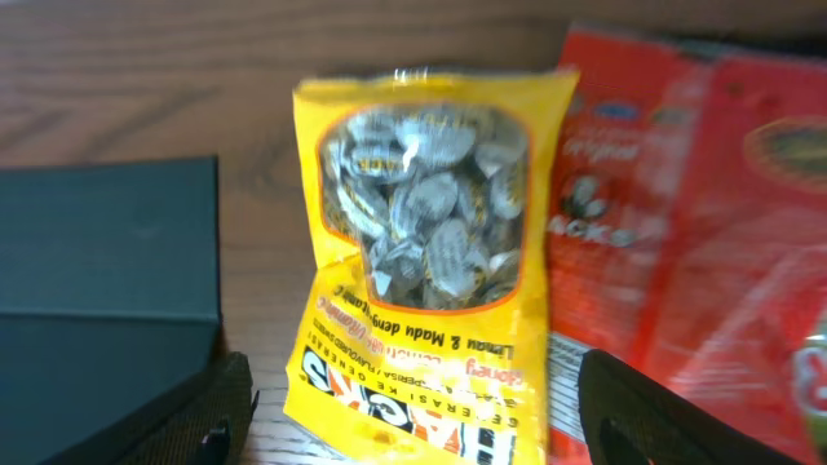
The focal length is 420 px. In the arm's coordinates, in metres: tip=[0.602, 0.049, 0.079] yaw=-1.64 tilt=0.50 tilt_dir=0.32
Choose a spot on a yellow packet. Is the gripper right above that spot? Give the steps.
Yellow packet: pixel (418, 362)
Spot straight below the gripper: (437, 340)
Offset right in the image ≈ -0.006 m
Offset up in the image ≈ -0.007 m
Image right, in the arm's axes = (cos(yaw), sin(yaw)) = (cos(-1.64), sin(-1.64)) = (-0.069, -0.998)
Image up, in the arm's axes = (-sin(yaw), cos(yaw)) = (0.998, -0.069)
Move = offset right · image right + offset up · image up = -0.006 · (-0.069, -0.998) + (-0.007) · (0.998, -0.069) = (-0.007, 0.006) m
Goal = tip + move = (0.602, 0.049) + (-0.007, 0.006) = (0.595, 0.055) m
Length of the move = √((-0.007)² + 0.006²) = 0.009 m
Lined up (within 0.02 m)? 0.009 < 0.02, so yes
